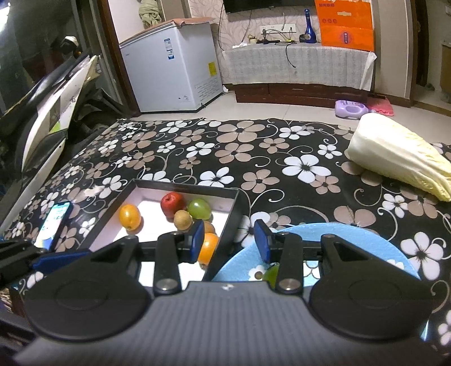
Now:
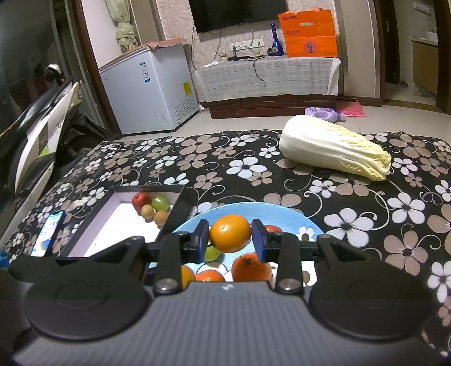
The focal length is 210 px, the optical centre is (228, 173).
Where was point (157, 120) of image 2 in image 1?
[179, 99]
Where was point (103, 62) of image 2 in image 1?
[125, 37]
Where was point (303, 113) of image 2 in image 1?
[333, 105]
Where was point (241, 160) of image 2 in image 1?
[299, 157]
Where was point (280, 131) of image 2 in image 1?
[335, 126]
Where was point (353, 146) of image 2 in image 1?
[430, 160]
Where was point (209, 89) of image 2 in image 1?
[236, 72]
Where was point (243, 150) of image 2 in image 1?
[297, 145]
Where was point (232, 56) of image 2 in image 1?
[261, 39]
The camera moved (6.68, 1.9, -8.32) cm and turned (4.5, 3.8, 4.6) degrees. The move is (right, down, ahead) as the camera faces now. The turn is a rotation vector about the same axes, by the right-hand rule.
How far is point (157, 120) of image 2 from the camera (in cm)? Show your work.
In image 1: (179, 99)
Lens distortion: too large to triangulate
Depth ≈ 194.1 cm
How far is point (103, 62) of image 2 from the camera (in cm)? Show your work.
In image 1: (125, 37)
Lens distortion: too large to triangulate
Depth ≈ 184.9 cm
